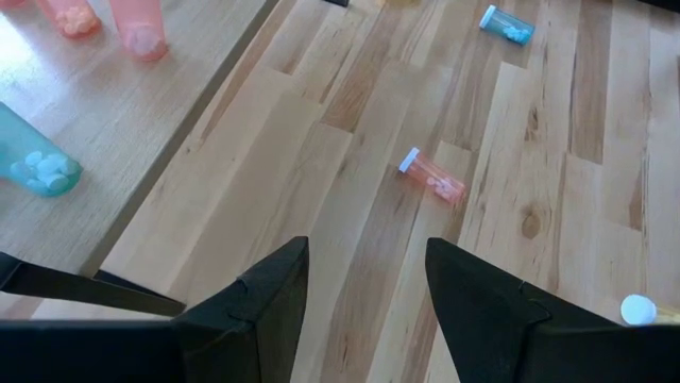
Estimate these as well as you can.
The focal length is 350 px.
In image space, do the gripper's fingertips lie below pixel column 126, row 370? no
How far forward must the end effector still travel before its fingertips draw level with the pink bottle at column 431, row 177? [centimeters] 22.7
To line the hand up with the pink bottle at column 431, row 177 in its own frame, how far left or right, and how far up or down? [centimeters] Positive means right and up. (+7.7, -4.4)
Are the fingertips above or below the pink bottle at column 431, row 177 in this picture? below
